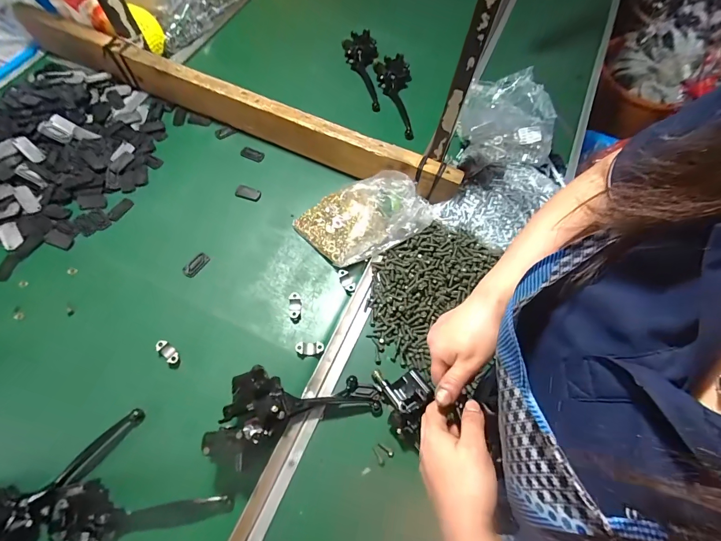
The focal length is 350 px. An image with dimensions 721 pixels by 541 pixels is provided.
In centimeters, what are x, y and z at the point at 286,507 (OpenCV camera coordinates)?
(-10.2, 32.9, 48.2)

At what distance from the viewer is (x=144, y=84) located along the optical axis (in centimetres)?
75.4

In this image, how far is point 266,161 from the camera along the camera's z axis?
2.361 feet

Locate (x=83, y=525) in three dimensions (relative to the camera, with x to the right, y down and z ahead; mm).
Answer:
(-344, 316, 431)

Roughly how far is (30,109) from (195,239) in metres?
0.41

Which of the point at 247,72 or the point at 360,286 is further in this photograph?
the point at 247,72

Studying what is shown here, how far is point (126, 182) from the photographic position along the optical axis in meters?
0.67

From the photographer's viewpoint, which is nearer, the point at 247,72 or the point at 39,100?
the point at 39,100

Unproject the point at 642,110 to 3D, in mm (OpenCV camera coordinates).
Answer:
(1241, -704, 1530)

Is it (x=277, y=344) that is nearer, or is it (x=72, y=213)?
(x=277, y=344)

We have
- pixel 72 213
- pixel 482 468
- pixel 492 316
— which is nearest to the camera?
pixel 482 468

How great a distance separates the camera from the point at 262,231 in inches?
25.97

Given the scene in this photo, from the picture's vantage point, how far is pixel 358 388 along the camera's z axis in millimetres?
549

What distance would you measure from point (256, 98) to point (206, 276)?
34.7 centimetres

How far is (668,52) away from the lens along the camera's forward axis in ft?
5.02

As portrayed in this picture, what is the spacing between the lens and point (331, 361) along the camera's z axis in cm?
56.2

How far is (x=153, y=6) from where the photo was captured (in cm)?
85.0

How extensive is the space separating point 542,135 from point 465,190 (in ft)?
0.64

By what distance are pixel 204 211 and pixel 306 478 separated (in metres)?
0.50

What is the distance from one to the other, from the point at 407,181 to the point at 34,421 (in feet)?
2.23

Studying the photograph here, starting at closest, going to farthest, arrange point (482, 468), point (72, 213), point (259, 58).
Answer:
point (482, 468)
point (72, 213)
point (259, 58)

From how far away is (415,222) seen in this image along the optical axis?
640 mm

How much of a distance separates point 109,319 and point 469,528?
598 mm
